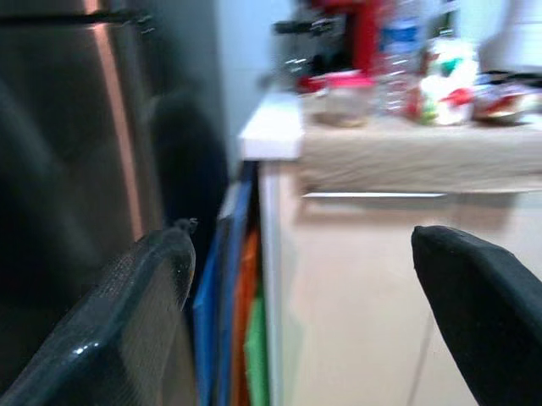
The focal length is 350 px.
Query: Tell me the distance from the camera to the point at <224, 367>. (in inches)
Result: 22.6
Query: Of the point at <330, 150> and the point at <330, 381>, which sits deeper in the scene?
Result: point at <330, 381>
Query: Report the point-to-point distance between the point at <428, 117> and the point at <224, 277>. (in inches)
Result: 14.5
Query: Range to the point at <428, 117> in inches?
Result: 19.3
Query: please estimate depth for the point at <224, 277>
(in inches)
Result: 18.9
